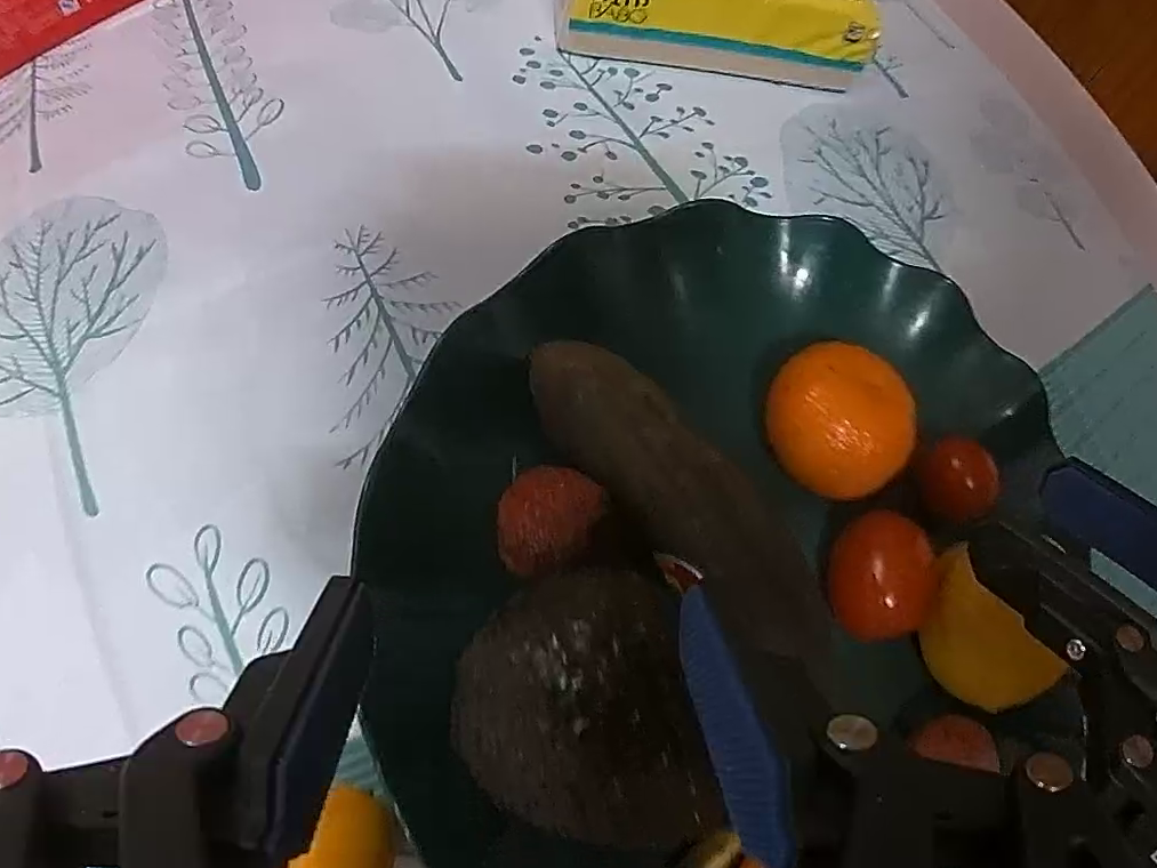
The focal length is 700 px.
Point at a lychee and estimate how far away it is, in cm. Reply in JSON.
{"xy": [546, 517], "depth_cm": 16.5}
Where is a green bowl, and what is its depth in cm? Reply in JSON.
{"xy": [704, 282], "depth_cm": 20.9}
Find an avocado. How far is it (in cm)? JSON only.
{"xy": [580, 706], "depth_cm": 12.6}
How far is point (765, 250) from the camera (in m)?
0.210
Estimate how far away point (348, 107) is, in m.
0.245
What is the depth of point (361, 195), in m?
0.231
